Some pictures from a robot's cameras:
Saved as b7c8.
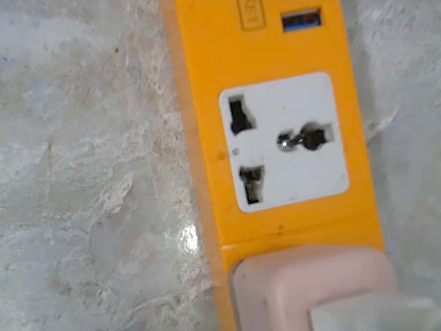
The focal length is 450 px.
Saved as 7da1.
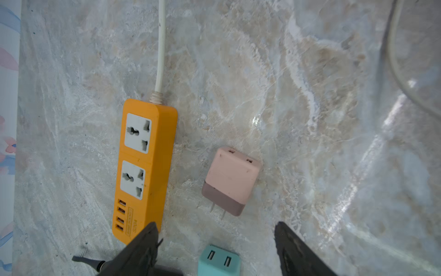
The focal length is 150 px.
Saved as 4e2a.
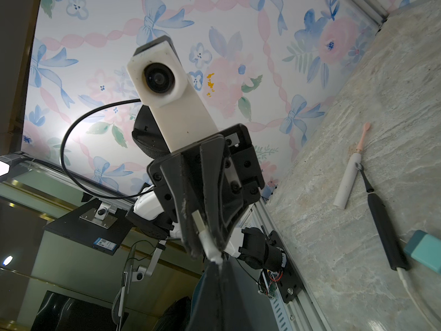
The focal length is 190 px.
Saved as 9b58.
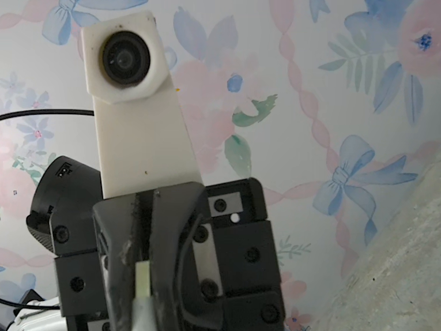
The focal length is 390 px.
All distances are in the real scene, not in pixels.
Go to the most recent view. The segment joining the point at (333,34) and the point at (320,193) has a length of 26.1 cm.
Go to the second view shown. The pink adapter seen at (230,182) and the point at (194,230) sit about 9.2 cm from each other.
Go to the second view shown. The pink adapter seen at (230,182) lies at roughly 13.2 cm from the camera.
